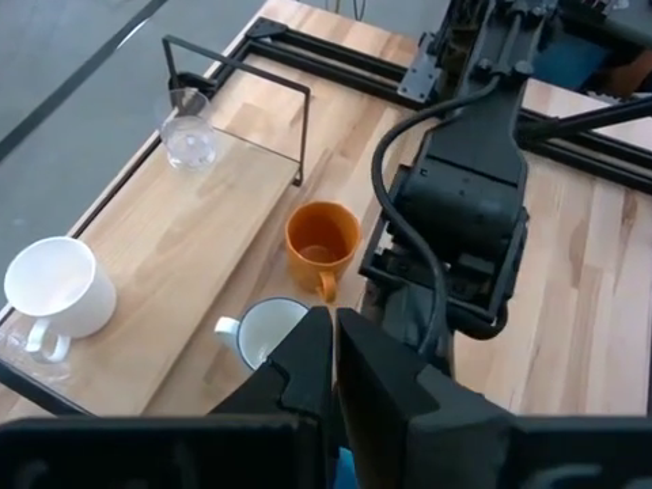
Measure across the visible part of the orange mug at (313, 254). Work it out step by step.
Actual size ≈ 11.3 cm
Endpoints: (300, 286), (335, 203)
Size in pixels = √((335 − 300)² + (286 − 203)²) = 90 px
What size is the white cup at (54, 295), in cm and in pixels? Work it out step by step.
Actual size ≈ 10.7 cm
Endpoints: (24, 248), (81, 336)
Size in pixels = √((81 − 24)² + (336 − 248)²) = 105 px
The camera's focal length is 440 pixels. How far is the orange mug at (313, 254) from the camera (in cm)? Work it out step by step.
Distance = focal length × actual size ÷ size in pixels = 440 × 11.3 ÷ 90 = 55.2 cm
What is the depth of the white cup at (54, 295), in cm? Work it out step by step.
Distance = focal length × actual size ÷ size in pixels = 440 × 10.7 ÷ 105 = 44.8 cm
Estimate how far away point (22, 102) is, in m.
1.88
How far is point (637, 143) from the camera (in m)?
0.72
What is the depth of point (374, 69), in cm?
78.2
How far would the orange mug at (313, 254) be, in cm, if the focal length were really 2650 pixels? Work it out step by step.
Distance = focal length × actual size ÷ size in pixels = 2650 × 11.3 ÷ 90 = 332.7 cm
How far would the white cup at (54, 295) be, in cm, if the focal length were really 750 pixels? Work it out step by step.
Distance = focal length × actual size ÷ size in pixels = 750 × 10.7 ÷ 105 = 76.4 cm
